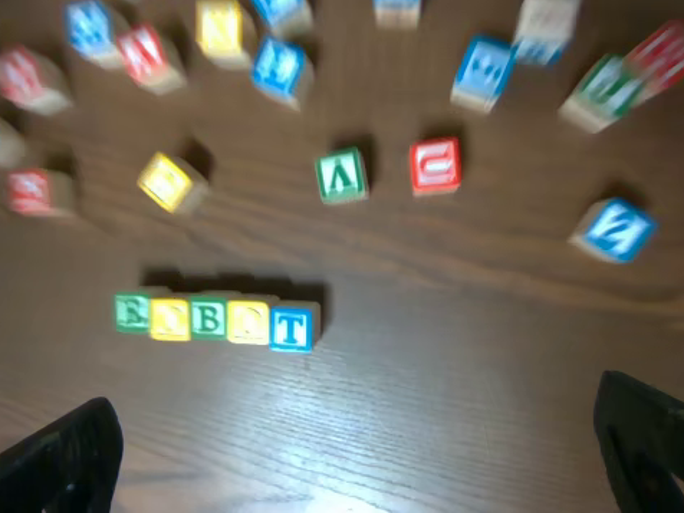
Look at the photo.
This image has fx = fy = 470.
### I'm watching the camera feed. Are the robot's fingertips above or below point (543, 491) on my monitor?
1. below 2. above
2.

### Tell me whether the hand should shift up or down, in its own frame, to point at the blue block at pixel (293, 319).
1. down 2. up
1.

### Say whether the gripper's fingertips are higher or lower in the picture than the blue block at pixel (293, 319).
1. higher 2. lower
2.

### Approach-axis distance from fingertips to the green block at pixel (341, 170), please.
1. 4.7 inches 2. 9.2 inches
2.

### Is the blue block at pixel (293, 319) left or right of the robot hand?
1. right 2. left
2.

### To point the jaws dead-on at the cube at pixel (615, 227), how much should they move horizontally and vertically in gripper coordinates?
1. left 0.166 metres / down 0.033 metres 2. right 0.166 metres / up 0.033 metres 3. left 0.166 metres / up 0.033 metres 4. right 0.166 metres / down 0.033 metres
4.

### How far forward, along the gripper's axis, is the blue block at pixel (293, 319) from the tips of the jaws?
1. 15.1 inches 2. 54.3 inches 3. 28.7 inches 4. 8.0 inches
4.

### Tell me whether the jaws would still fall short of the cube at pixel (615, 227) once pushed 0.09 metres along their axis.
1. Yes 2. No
1.

